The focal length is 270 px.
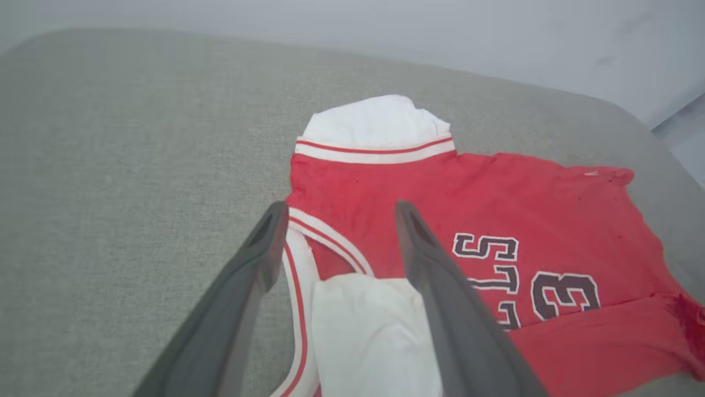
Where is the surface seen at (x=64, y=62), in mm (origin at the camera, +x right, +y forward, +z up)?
(-329, 292, 145)

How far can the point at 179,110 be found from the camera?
27.4cm

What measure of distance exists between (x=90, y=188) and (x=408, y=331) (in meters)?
0.270

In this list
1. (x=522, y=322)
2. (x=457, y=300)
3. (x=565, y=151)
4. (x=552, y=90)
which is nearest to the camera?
(x=457, y=300)

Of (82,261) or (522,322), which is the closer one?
(82,261)

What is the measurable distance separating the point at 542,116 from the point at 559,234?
222 mm

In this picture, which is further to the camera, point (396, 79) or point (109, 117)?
point (396, 79)

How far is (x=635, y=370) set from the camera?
0.216 m

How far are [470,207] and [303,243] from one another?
6.70 inches

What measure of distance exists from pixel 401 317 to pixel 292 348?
0.255ft

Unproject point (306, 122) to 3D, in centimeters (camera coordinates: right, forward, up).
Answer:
(-4.8, 29.7, 7.3)

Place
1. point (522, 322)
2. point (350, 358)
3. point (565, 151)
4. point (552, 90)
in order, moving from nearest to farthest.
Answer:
point (350, 358) < point (522, 322) < point (565, 151) < point (552, 90)

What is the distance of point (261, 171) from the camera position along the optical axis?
0.818ft

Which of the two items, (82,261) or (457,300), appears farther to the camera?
(82,261)

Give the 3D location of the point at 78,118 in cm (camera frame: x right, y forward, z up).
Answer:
(-26.0, 24.8, 6.6)

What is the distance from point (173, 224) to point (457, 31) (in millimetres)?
625

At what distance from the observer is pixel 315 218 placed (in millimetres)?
227

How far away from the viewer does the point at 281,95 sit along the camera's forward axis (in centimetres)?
31.6

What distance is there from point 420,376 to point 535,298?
140 millimetres

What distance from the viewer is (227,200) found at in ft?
0.744

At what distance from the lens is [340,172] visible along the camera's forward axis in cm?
26.1

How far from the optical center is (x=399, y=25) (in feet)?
1.793

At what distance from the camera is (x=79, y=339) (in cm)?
15.9
